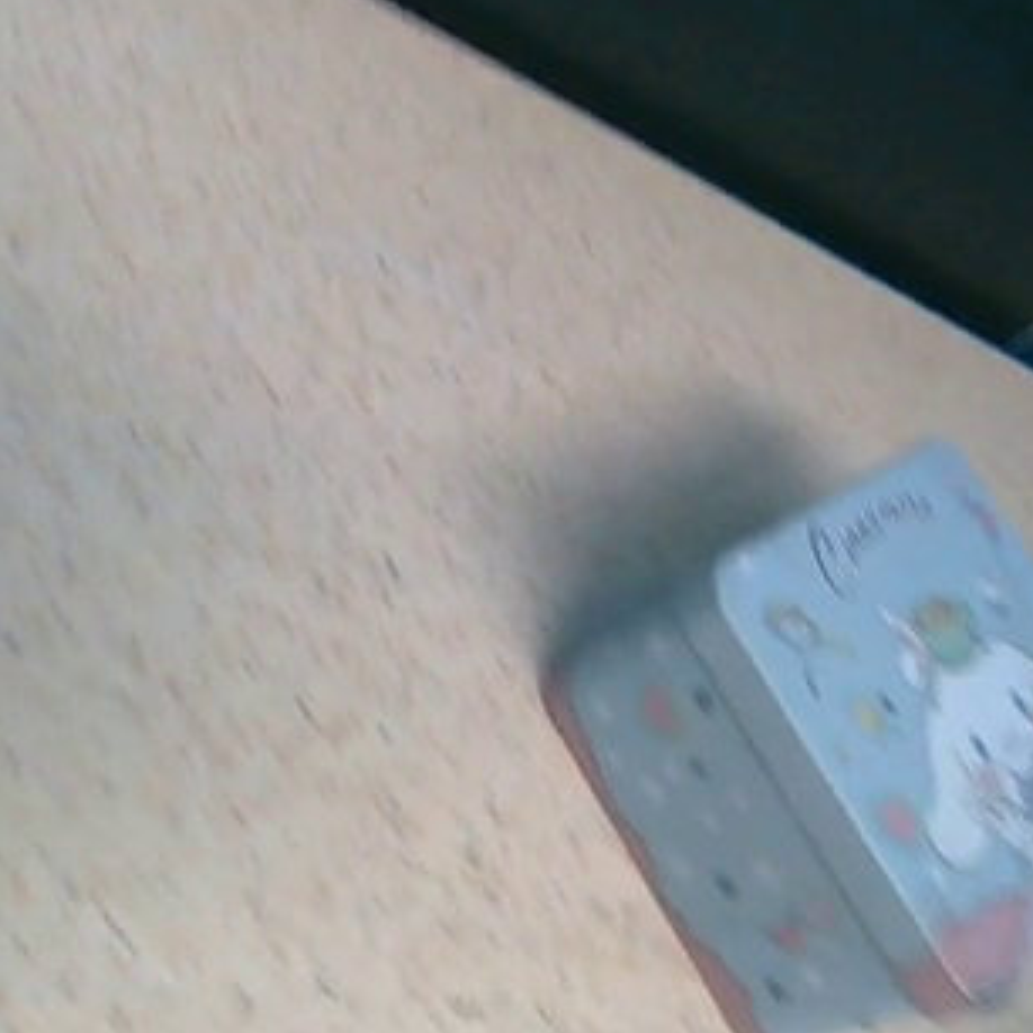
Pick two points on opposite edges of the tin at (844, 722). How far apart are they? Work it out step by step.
Real size ≈ 12.9 cm
Edge pixels: (739, 547), (1008, 995)
Size in pixels = √((1008 − 739)² + (995 − 547)²) = 523 px
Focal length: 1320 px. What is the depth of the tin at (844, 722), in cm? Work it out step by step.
Distance = focal length × real size / size in pixels = 1320 × 12.9 / 523 = 32.6 cm
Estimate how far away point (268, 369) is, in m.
0.40
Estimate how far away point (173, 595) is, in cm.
33.6
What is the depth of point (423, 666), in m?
0.37
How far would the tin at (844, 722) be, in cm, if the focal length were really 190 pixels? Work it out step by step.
Distance = focal length × real size / size in pixels = 190 × 12.9 / 523 = 4.7 cm
